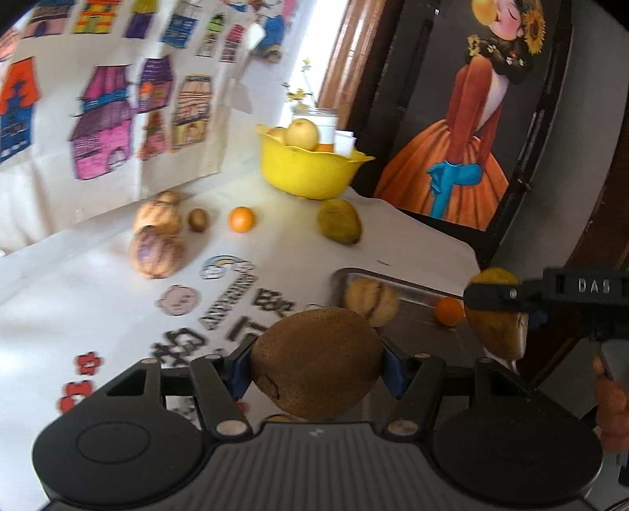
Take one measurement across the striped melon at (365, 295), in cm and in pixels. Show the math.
Real span ≈ 5.2 cm
Edge pixels: (348, 283), (395, 316)
Span in the image = √((395 - 348)² + (316 - 283)²) = 57 px
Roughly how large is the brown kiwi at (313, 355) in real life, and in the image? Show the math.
Real span ≈ 5.0 cm
Edge pixels: (281, 319), (357, 403)
Span in the image = √((357 - 281)² + (403 - 319)²) = 113 px
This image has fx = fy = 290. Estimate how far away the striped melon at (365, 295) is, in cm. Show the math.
Depth = focal length × real span / span in the image = 290 × 5.2 / 57 = 26.5 cm
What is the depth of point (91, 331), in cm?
16.6
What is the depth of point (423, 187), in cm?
89.0
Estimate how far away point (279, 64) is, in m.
0.440
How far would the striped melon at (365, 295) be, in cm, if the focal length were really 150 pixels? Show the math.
Depth = focal length × real span / span in the image = 150 × 5.2 / 57 = 13.7 cm
